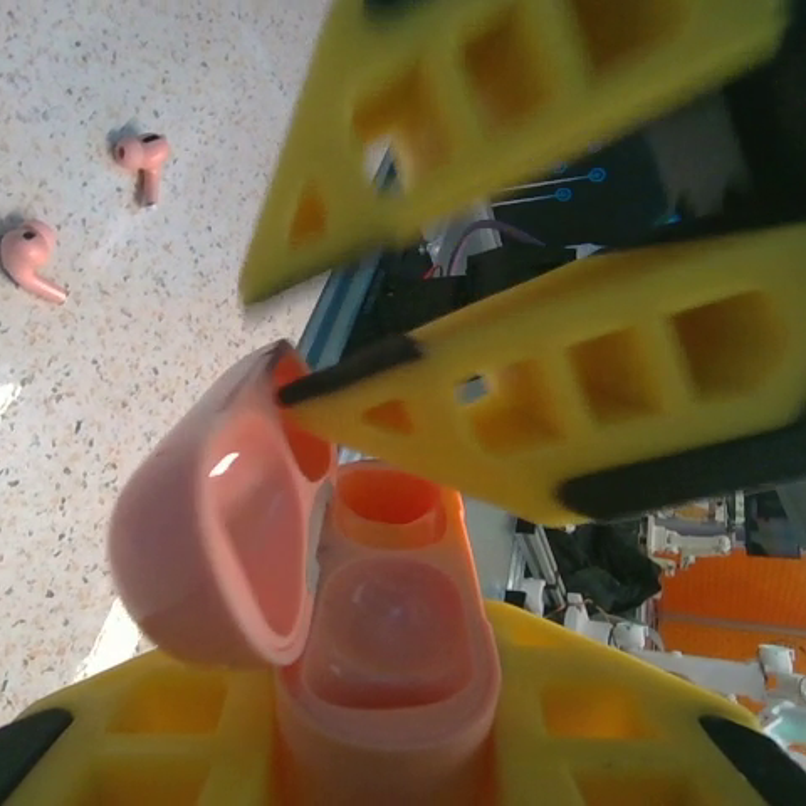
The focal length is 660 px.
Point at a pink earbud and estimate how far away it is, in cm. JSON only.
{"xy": [143, 151], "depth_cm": 27.7}
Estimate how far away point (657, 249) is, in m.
0.07
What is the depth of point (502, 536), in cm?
82.0
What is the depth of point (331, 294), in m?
0.44
